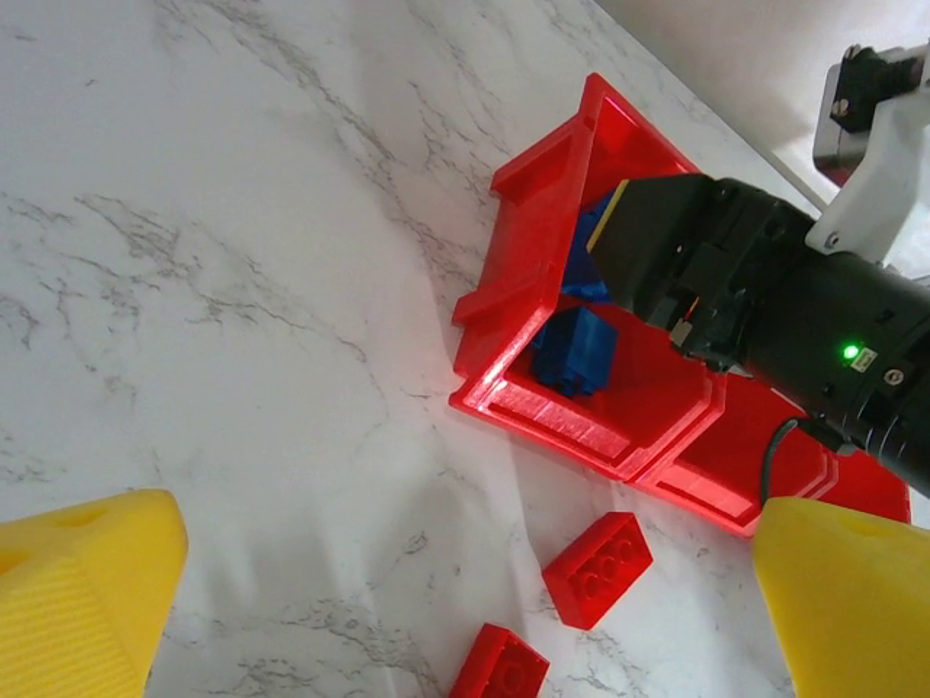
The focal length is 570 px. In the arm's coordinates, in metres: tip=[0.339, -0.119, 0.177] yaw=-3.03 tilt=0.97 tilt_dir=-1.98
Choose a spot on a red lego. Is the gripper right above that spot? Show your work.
Red lego: pixel (596, 570)
Going straight down, the gripper lands at: (225, 510)
Gap right in the picture: about 0.188 m
Gap up in the picture: about -0.028 m
Picture right, in the arm's axes = (cos(yaw), sin(yaw)) = (cos(-3.03), sin(-3.03)) = (-0.994, -0.111)
Picture up, in the arm's axes = (-sin(yaw), cos(yaw)) = (0.111, -0.994)
Move = gap right * picture right + gap up * picture up = 0.188 * (-0.994, -0.111) + (-0.028) * (0.111, -0.994) = (-0.190, 0.007) m
Target = tip + move = (0.339, -0.119) + (-0.190, 0.007) = (0.149, -0.112) m
Distance to move = sqrt((-0.190)^2 + 0.007^2) = 0.190 m
Lined up (within 0.02 m)? 0.190 >= 0.02, so no
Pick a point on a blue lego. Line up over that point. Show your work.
Blue lego: pixel (583, 282)
Going straight down, the gripper lands at: (225, 510)
Gap right in the picture: about 0.162 m
Gap up in the picture: about 0.123 m
Picture right, in the arm's axes = (cos(yaw), sin(yaw)) = (cos(-3.03), sin(-3.03)) = (-0.994, -0.111)
Picture up, in the arm's axes = (-sin(yaw), cos(yaw)) = (0.111, -0.994)
Move = gap right * picture right + gap up * picture up = 0.162 * (-0.994, -0.111) + 0.123 * (0.111, -0.994) = (-0.147, -0.140) m
Target = tip + move = (0.339, -0.119) + (-0.147, -0.140) = (0.192, -0.259) m
Distance to move = sqrt((-0.147)^2 + (-0.140)^2) = 0.203 m
Lined up before the move (within 0.02 m)? 0.203 >= 0.02, so no
